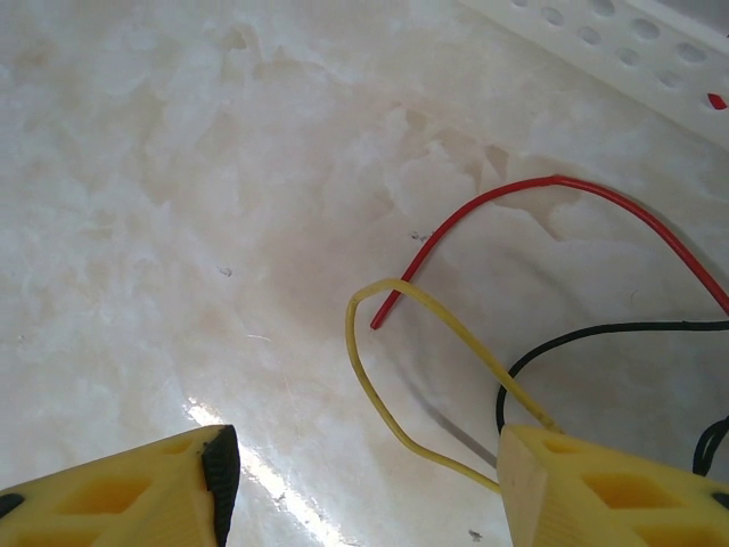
The camera is separated from the white basket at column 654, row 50 by 13.7 centimetres.
The end effector points straight at the white basket after shifting 8.9 centimetres right and 7.6 centimetres up.
